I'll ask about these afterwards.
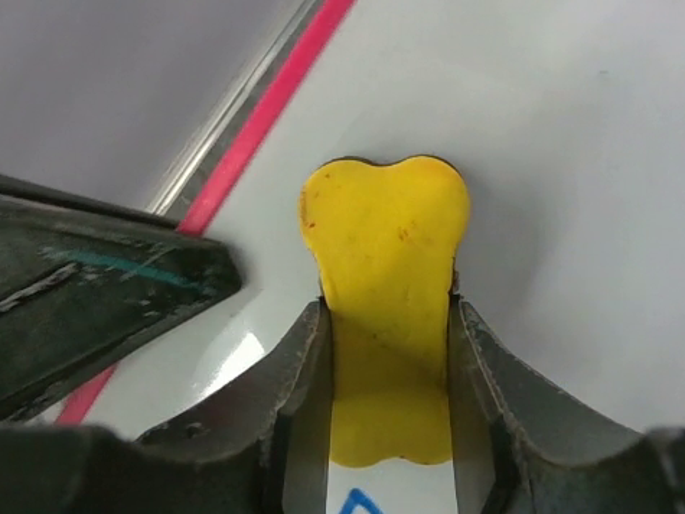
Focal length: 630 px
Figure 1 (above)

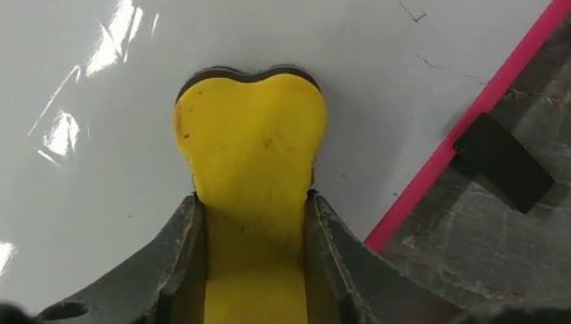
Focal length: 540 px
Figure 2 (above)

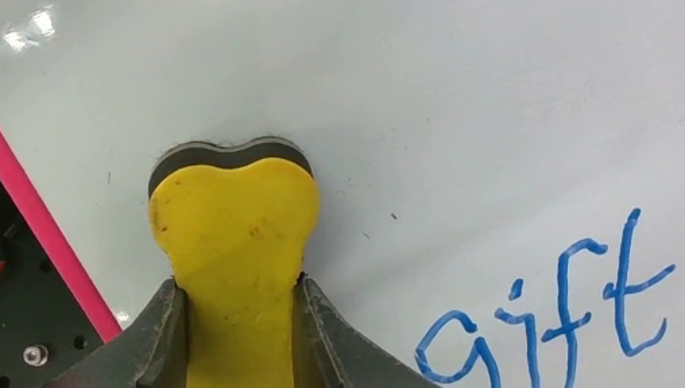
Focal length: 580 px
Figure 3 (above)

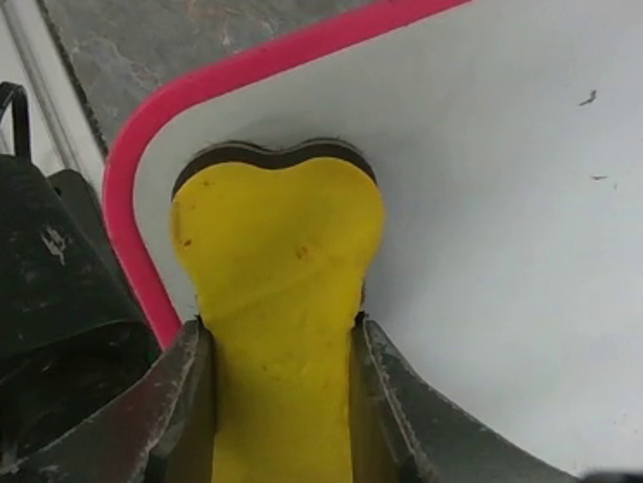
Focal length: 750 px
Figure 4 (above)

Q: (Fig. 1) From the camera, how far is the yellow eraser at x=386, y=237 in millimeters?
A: approximately 134 mm
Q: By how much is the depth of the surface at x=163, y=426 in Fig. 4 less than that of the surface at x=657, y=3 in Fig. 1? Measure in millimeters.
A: 54 mm
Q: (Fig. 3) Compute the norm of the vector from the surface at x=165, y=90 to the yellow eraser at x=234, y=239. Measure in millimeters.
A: approximately 37 mm
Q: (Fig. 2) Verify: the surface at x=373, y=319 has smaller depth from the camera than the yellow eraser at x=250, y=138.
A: yes
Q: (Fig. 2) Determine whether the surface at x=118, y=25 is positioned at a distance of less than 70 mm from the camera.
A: no
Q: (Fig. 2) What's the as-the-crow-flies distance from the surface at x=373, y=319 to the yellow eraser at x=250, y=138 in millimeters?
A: approximately 73 mm
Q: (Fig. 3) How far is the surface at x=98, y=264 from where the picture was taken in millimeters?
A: approximately 139 mm
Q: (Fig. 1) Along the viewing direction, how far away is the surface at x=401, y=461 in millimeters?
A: approximately 162 mm
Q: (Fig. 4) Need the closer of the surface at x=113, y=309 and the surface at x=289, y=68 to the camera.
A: the surface at x=289, y=68
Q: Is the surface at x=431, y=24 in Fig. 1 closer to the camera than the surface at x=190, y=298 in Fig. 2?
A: no
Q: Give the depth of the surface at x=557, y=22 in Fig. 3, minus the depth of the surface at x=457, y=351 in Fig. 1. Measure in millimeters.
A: 27 mm
